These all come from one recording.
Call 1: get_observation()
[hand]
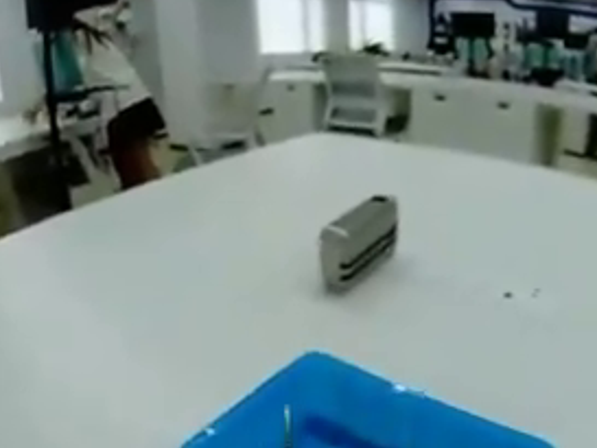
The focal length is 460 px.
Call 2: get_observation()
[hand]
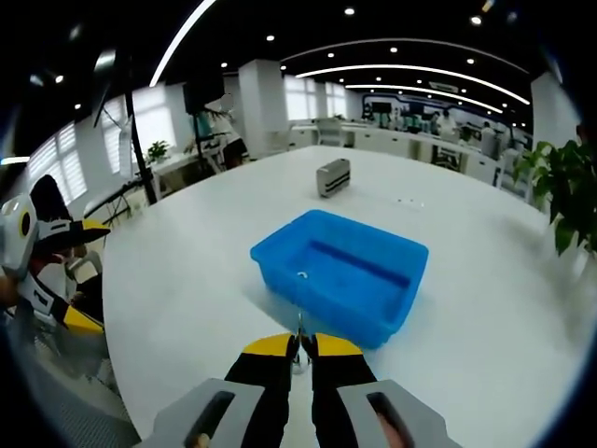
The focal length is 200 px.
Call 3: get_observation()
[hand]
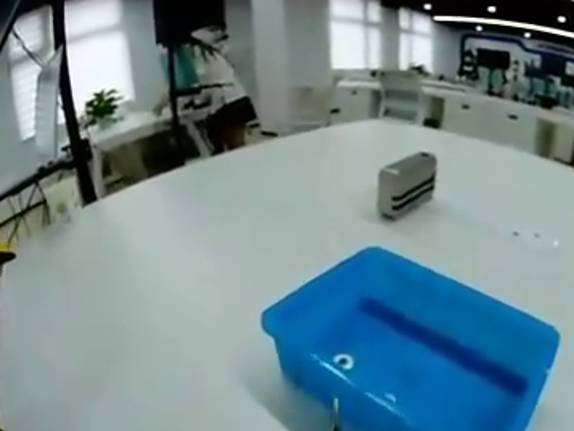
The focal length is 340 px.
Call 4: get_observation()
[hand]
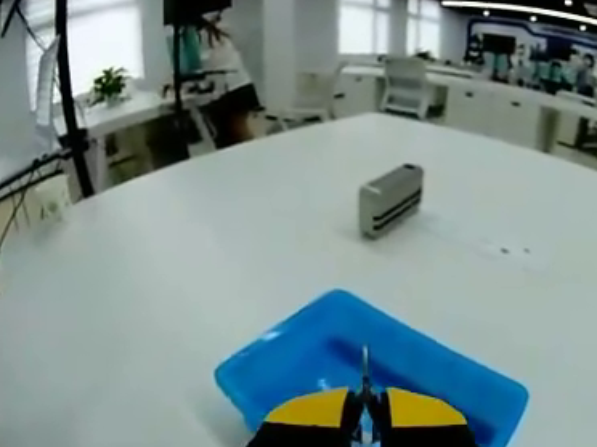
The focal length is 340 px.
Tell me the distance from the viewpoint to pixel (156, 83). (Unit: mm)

3960 mm

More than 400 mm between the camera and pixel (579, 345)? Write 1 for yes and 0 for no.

0

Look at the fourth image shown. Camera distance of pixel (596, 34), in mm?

3173 mm

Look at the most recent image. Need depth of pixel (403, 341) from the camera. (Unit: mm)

220 mm

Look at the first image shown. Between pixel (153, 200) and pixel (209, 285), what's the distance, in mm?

332 mm

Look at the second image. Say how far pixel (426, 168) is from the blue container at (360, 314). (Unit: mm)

750 mm

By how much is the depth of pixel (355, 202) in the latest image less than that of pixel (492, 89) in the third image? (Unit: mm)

3947 mm

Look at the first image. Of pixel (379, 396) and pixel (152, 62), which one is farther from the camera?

Pixel (152, 62)

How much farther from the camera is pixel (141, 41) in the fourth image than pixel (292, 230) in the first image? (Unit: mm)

2995 mm

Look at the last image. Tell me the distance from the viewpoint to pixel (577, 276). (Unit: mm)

305 mm

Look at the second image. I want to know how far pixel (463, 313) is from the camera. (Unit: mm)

165 mm

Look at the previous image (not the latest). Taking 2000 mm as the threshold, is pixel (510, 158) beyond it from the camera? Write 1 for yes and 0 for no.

0

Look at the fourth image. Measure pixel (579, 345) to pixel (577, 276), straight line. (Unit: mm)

123 mm

